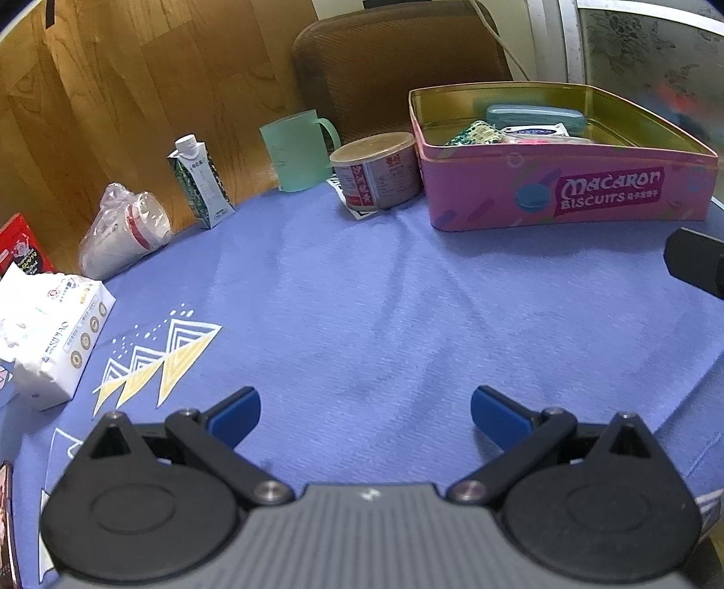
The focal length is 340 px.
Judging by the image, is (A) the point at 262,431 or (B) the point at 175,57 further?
(B) the point at 175,57

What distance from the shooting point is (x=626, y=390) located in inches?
5.07

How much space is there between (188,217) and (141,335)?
0.27 m

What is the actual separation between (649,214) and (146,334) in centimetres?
45.4

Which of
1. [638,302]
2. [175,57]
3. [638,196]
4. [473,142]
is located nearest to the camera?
[638,302]

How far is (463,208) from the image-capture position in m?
0.23

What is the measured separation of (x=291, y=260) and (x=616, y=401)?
0.25 meters

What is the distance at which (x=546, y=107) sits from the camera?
35.8 cm

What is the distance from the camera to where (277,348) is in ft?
0.67

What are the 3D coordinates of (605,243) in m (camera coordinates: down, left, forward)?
(-0.050, -0.175, 0.203)

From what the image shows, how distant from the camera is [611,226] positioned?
21.4cm

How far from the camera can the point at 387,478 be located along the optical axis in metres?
0.13

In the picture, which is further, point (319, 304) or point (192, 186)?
point (192, 186)

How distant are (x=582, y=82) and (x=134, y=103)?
78.1cm

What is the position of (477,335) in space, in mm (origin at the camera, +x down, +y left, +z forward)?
(14, -58, 177)

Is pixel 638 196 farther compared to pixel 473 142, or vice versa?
pixel 473 142

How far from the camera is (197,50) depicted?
33.0 centimetres

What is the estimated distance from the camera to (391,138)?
0.974 feet

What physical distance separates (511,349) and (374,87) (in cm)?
44.3

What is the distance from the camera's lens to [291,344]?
0.20m

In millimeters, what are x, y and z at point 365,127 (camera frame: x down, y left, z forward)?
(-275, 7, 459)

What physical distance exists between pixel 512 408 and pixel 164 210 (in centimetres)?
53.2

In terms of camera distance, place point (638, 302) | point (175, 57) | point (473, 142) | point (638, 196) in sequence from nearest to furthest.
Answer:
point (638, 302)
point (638, 196)
point (473, 142)
point (175, 57)
